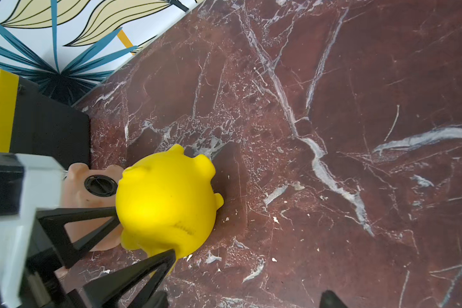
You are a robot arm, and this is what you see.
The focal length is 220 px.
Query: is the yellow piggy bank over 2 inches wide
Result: yes
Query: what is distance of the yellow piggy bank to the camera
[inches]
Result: 8 inches from the camera.
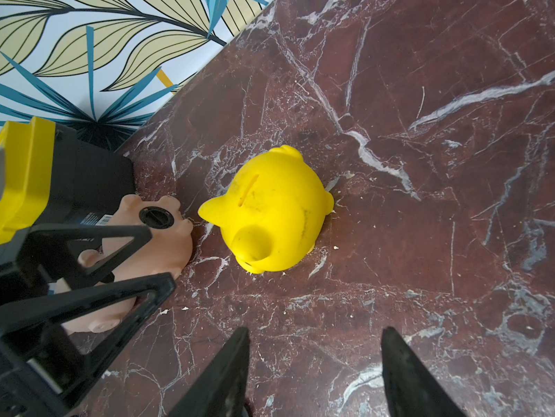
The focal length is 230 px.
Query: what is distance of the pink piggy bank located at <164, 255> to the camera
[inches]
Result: 13 inches from the camera.
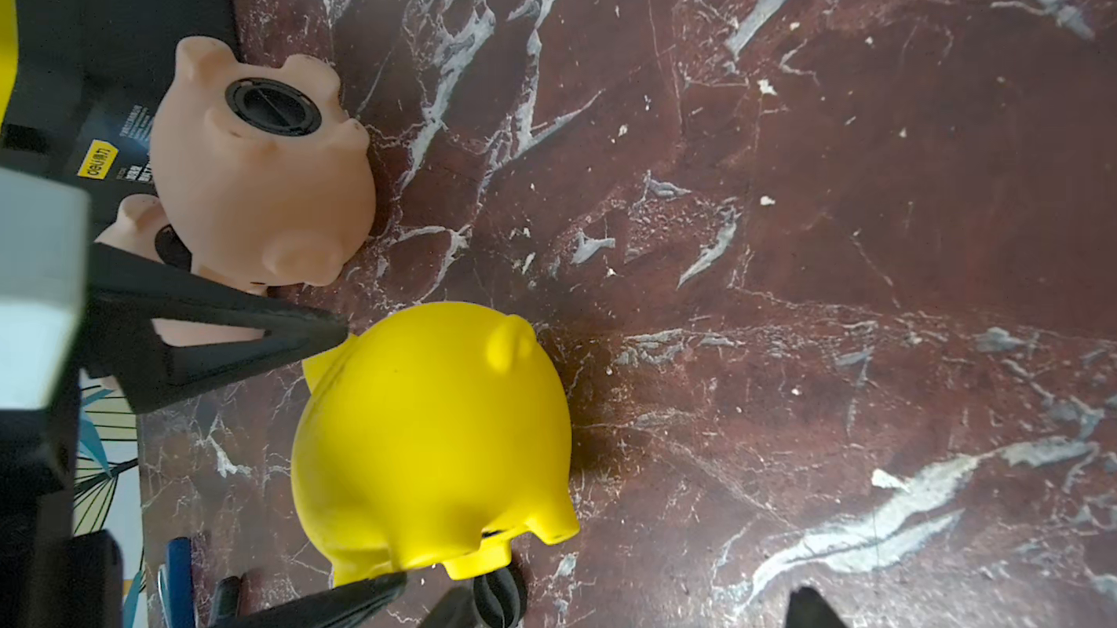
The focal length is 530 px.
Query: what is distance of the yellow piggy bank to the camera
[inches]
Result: 7 inches from the camera.
